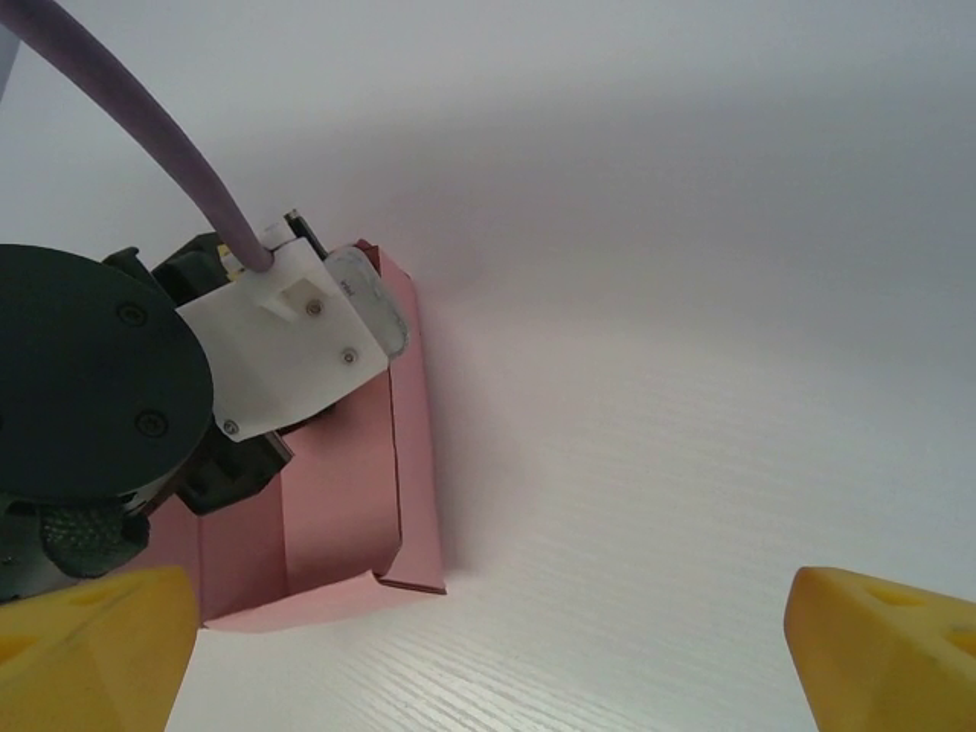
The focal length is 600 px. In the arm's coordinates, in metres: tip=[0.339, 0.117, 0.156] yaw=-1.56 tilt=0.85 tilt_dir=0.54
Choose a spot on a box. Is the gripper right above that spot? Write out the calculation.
Box: at (343, 511)
Going straight down, the gripper lands at: (691, 547)
Error right in the picture ≈ -0.160 m
Error up in the picture ≈ 0.014 m
Picture right, in the arm's axes = (cos(yaw), sin(yaw)) = (cos(-1.56), sin(-1.56)) = (0.011, -1.000)
Picture up, in the arm's axes = (-sin(yaw), cos(yaw)) = (1.000, 0.011)
Move = error right × picture right + error up × picture up = -0.160 × (0.011, -1.000) + 0.014 × (1.000, 0.011) = (0.012, 0.160) m
Target = tip + move = (0.339, 0.117) + (0.012, 0.160) = (0.351, 0.277) m
Length of the move = √(0.012² + 0.160²) = 0.160 m
Lined up (within 0.02 m)? 0.160 ≥ 0.02, so no
